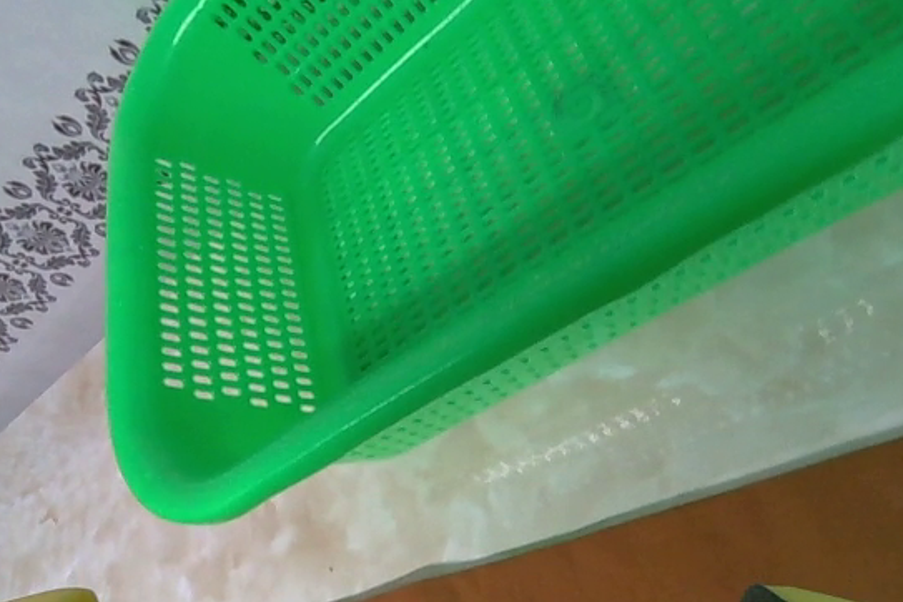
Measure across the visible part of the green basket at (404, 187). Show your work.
Actual size: about 25.9 cm
Edge pixels: (110, 244), (787, 244)
Apparent size = 787 - 110 = 677 px
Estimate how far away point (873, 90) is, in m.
0.105
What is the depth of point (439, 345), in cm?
15.2
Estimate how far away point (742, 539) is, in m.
0.191
